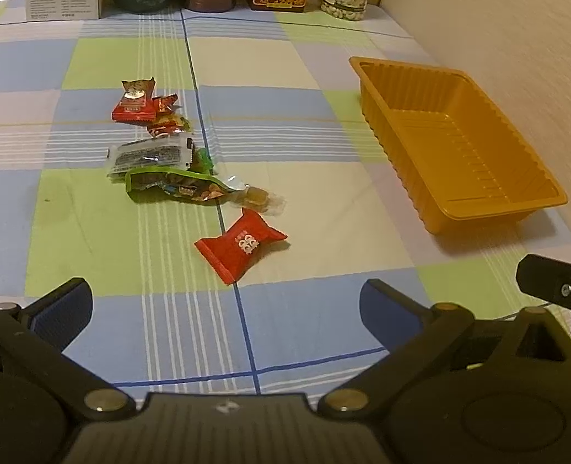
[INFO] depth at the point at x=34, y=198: 13 inches.
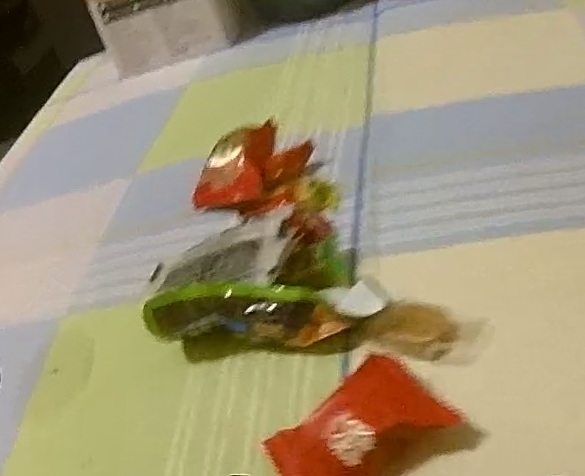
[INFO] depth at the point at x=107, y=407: 12 inches.
